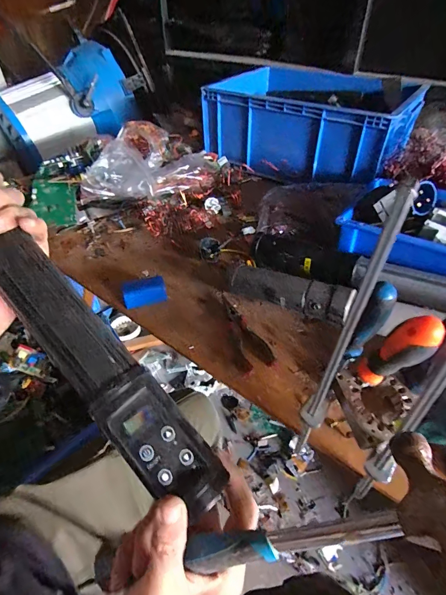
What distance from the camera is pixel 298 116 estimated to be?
0.775 metres

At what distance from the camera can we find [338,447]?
1.295 ft

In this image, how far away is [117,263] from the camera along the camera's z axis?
64.8 cm

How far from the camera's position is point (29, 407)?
0.718 m

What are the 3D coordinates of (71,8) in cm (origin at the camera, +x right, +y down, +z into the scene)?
(-64.1, -121.9, 143.8)

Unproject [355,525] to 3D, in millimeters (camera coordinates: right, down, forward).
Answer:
(81, 139, 208)

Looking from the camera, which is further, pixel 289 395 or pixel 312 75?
pixel 312 75

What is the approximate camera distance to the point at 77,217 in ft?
2.409

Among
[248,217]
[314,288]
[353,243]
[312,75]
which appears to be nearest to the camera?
[314,288]

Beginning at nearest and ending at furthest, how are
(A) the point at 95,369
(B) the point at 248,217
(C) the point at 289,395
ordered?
(A) the point at 95,369 < (C) the point at 289,395 < (B) the point at 248,217

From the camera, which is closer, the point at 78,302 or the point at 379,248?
the point at 379,248

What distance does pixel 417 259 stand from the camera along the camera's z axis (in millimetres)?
533

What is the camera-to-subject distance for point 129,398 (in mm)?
231

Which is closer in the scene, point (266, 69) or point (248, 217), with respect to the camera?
point (248, 217)

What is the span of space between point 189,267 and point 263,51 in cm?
104.7

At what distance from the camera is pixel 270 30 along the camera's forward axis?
1.198 meters

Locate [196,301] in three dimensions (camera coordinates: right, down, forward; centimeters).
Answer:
(-4.4, 0.8, 57.5)

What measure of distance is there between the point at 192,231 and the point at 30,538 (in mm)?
544

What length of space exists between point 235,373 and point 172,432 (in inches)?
9.44

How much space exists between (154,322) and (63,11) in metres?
1.621

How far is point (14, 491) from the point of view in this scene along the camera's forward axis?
459 mm

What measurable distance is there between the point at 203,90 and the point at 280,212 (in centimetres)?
41.1

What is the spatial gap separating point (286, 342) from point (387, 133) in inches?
19.69
